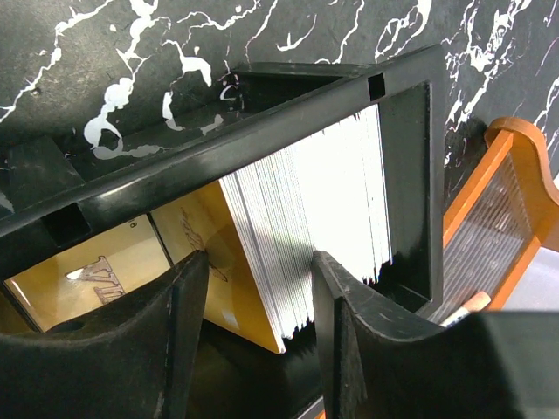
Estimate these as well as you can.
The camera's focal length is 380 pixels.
closest between the spot at pixel (202, 128) and the spot at pixel (48, 181): The spot at pixel (48, 181)
the spot at pixel (504, 78) distance from lens: 0.303 metres
foreground pick, the spot at pixel (237, 236) vs the spot at pixel (426, 304): The spot at pixel (237, 236)
